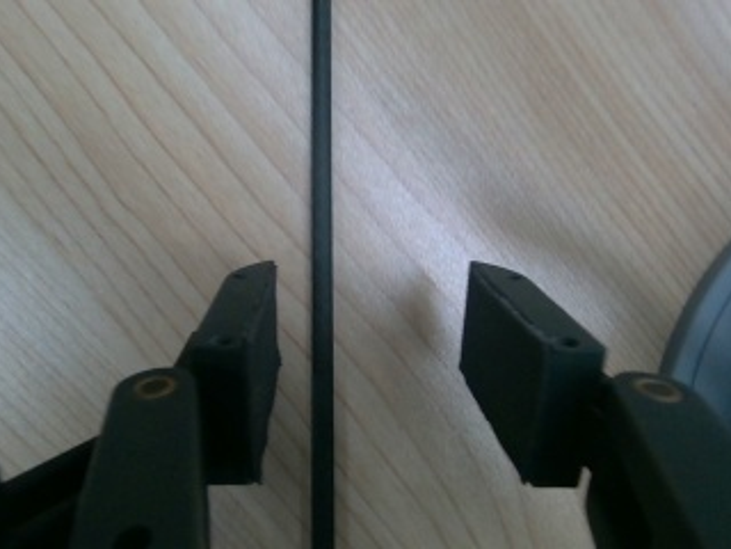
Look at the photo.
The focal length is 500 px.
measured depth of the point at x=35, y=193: 115 mm
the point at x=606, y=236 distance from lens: 131 mm
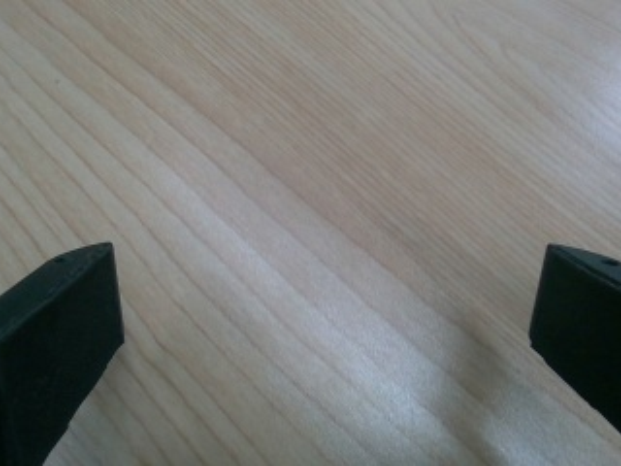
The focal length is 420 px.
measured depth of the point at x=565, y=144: 142 mm
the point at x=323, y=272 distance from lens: 115 mm
